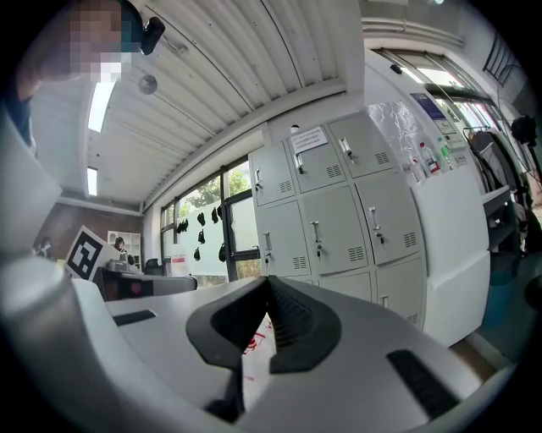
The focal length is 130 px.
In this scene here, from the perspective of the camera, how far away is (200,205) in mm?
2337

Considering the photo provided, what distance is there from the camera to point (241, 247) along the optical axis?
69.80 inches

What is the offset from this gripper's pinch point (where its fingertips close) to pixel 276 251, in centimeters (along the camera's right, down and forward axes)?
(4.2, 17.7, 64.3)

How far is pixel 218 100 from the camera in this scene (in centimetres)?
124.2

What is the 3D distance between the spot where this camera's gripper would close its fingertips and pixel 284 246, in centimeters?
64.7

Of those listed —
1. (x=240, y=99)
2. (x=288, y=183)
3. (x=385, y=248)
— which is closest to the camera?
(x=385, y=248)

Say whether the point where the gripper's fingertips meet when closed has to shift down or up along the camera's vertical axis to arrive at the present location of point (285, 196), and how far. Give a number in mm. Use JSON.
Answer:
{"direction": "up", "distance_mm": 156}

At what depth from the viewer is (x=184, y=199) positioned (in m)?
2.66

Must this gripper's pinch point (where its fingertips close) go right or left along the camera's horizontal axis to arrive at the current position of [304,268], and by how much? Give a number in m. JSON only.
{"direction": "right", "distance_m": 0.194}

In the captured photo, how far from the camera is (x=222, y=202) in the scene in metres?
2.00

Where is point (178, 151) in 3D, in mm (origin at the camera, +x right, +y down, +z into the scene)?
(-1667, -1115, 1885)

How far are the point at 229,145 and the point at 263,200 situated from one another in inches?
56.81

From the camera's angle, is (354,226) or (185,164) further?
(185,164)

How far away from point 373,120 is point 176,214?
367.0 cm

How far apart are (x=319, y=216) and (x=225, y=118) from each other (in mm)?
1890

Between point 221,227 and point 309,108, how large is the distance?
6.901 feet

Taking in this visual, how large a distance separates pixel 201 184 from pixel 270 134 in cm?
176.3

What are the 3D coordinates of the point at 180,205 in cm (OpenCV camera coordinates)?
(-215.8, -20.0, 270.7)

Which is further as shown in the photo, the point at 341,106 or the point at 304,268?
the point at 341,106

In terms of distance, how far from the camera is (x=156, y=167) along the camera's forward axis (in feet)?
6.62

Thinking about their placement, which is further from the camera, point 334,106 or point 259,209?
point 334,106

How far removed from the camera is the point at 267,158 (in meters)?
0.88

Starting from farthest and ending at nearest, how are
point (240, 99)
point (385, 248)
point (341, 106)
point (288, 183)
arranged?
1. point (240, 99)
2. point (341, 106)
3. point (288, 183)
4. point (385, 248)

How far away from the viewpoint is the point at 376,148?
569mm

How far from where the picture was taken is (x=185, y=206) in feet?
8.50

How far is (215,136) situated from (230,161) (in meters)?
0.49

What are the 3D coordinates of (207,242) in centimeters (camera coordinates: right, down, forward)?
(-110.3, 51.0, 209.1)
